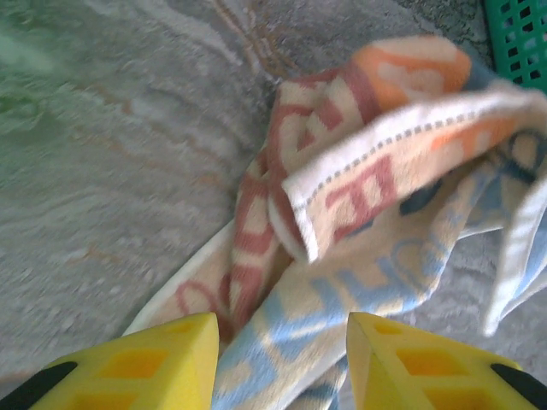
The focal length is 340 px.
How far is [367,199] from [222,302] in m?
0.09

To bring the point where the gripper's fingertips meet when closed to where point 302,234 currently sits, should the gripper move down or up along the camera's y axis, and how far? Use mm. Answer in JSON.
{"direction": "up", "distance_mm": 23}

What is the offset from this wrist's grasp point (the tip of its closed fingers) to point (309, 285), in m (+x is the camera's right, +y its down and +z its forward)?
(0.014, 0.003, 0.067)

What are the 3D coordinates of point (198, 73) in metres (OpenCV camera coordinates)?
(-0.040, -0.068, 0.170)

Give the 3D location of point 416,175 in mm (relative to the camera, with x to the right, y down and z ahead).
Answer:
(69, -15, 166)

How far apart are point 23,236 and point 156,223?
5.3 cm

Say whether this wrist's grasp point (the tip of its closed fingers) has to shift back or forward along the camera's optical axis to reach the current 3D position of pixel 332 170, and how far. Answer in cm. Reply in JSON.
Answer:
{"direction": "forward", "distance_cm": 4.2}

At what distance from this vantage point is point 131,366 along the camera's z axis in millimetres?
71

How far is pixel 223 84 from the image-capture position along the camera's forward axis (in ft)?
0.58

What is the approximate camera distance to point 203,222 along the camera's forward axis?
0.17 metres

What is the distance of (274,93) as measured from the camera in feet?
0.62

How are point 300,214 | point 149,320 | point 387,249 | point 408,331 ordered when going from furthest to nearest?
point 387,249, point 149,320, point 300,214, point 408,331

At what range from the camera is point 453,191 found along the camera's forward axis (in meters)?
0.18

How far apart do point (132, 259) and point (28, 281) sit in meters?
0.04

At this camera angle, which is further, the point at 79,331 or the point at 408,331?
the point at 79,331

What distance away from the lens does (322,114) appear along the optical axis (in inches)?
5.80

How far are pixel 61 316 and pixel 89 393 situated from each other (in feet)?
0.35

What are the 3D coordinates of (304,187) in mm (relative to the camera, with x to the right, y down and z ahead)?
(10, -7, 131)

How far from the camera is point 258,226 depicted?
0.523 ft

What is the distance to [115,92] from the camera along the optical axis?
155mm

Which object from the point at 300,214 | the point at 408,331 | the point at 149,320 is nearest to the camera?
the point at 408,331

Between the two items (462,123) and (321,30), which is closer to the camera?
(462,123)

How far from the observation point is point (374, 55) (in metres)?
0.15

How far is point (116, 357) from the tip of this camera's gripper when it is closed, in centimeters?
4.3

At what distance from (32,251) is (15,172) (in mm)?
34

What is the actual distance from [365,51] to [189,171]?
0.10m
